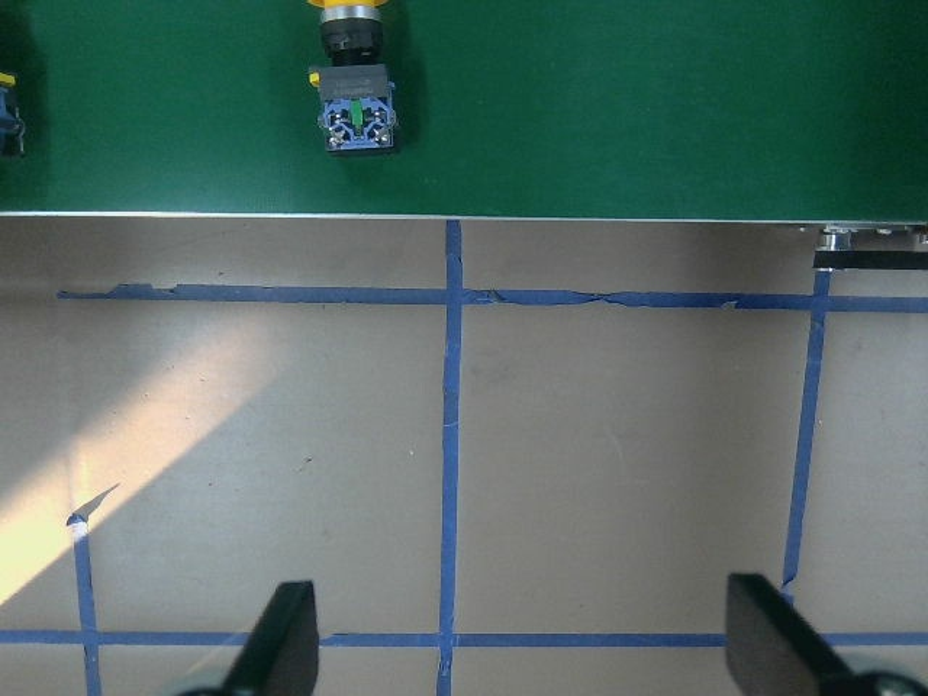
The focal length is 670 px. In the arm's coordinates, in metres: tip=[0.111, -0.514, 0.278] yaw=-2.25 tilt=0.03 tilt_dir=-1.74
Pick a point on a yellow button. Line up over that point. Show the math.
Yellow button: pixel (355, 109)
Going straight down, the gripper lands at: (476, 395)
Offset right in the picture: about -0.057 m
Offset up in the picture: about 0.155 m
Picture right, in the arm's axes = (cos(yaw), sin(yaw)) = (cos(-2.25), sin(-2.25)) = (-0.628, -0.778)
Picture up, in the arm's axes = (-sin(yaw), cos(yaw)) = (0.778, -0.628)
Move = offset right * picture right + offset up * picture up = -0.057 * (-0.628, -0.778) + 0.155 * (0.778, -0.628) = (0.156, -0.053) m
Target = tip + move = (0.111, -0.514) + (0.156, -0.053) = (0.267, -0.567) m
Length of the move = sqrt(0.156^2 + (-0.053)^2) = 0.165 m
Lined up to begin with (within 0.02 m)? 0.165 >= 0.02, so no
